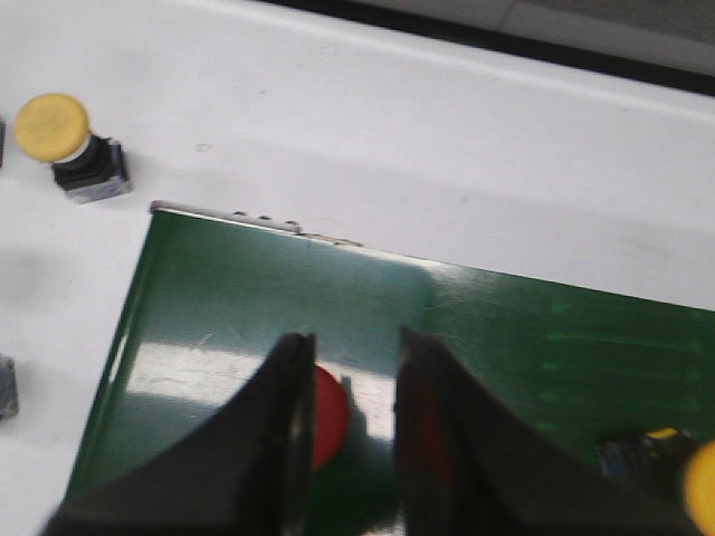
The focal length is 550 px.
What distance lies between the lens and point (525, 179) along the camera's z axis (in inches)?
14.85

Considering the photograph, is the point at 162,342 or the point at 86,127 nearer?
the point at 162,342

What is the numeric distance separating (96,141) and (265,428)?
0.947ft

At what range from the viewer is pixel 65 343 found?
1.080 ft

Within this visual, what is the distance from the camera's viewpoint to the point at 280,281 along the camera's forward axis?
0.907 ft

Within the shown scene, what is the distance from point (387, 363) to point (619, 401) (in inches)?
4.57

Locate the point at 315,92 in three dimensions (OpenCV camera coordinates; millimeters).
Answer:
(-30, -106, 384)

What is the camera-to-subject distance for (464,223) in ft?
1.198

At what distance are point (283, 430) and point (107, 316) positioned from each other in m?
0.291

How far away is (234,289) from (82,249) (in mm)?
132

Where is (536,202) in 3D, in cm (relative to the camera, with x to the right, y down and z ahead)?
(12.1, -2.8, 37.3)

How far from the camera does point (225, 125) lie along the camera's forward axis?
373mm

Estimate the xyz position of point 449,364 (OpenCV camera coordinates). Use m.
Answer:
(0.017, 0.023, 0.103)

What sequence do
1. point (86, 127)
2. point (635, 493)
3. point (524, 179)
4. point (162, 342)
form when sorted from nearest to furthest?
point (635, 493)
point (162, 342)
point (86, 127)
point (524, 179)

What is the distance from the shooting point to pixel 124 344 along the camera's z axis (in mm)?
266

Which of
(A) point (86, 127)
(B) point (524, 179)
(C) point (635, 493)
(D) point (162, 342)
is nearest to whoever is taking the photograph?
(C) point (635, 493)

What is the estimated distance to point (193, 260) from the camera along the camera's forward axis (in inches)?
10.87

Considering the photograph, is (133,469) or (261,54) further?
(261,54)

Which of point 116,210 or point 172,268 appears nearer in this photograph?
point 172,268

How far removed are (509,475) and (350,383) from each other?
0.677 feet

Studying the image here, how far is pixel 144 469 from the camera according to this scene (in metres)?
0.067

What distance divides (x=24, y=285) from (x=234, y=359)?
162 mm

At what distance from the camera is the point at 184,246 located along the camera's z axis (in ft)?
0.910
